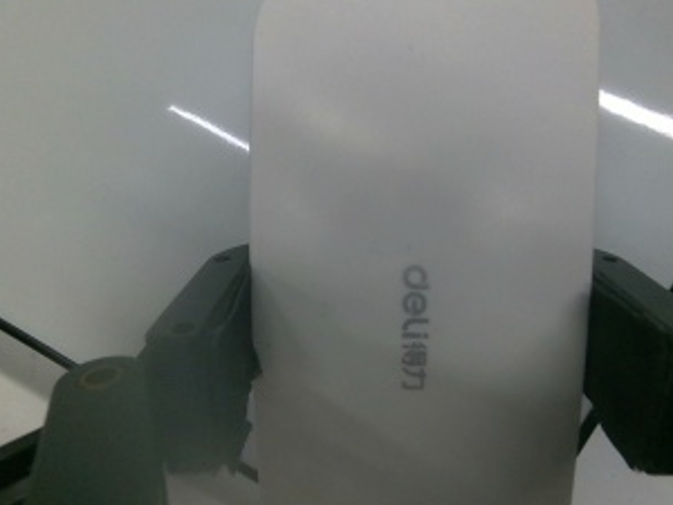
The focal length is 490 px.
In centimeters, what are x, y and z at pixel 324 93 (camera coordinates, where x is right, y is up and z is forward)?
(-0.2, 2.8, 8.4)

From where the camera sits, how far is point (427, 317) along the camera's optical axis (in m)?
0.08

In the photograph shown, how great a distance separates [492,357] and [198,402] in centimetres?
4.9

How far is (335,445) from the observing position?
0.294 feet

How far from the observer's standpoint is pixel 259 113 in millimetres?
87

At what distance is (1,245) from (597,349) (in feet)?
0.48

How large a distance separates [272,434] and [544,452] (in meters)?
0.05

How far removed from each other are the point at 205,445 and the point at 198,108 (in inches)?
3.11

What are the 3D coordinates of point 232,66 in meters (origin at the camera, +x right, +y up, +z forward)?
(-0.025, 0.044, 0.117)

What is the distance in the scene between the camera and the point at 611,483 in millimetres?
176

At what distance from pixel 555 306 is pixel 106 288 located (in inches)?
4.27

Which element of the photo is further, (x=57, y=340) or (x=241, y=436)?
(x=57, y=340)

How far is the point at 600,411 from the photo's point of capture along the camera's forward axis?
0.08 m

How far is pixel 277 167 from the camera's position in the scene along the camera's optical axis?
0.09 metres

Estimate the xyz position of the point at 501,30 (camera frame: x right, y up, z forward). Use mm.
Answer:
(28, 37, 80)

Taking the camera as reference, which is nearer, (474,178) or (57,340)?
(474,178)

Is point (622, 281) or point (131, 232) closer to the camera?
point (622, 281)

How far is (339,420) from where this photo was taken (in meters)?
0.09

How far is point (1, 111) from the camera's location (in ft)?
0.43

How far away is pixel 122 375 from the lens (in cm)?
6.6
